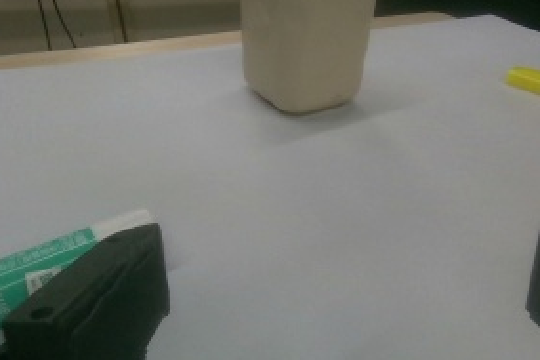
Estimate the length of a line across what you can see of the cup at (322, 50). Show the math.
Actual size ~ 9.5 cm
Opposite edges: (243, 50), (365, 50)
Size in pixels = 365 - 243 = 122 px
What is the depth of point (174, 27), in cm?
146.5
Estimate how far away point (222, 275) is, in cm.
20.2
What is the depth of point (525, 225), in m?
0.251
